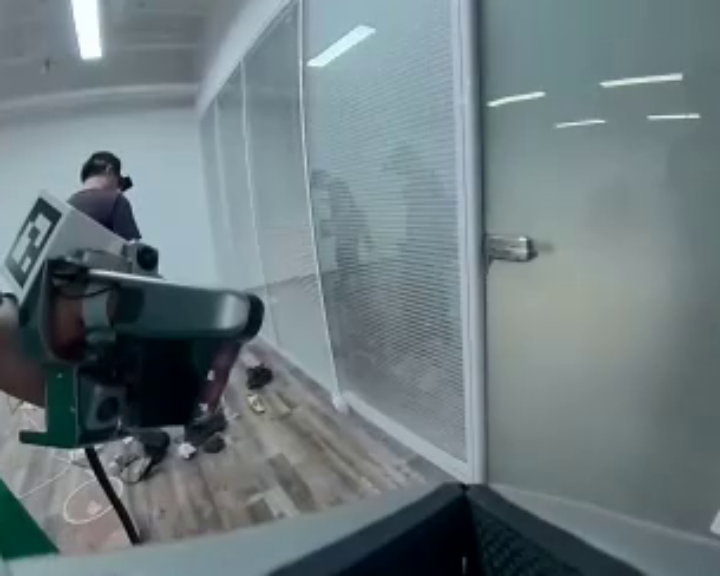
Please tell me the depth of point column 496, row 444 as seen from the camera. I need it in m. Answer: ~1.185 m
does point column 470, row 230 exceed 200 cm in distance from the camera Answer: no
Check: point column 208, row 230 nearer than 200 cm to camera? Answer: no
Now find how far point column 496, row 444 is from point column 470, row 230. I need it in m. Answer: ~0.800 m
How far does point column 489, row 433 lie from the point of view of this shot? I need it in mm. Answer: ~1205 mm
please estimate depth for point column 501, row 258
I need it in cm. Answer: ~99.4 cm
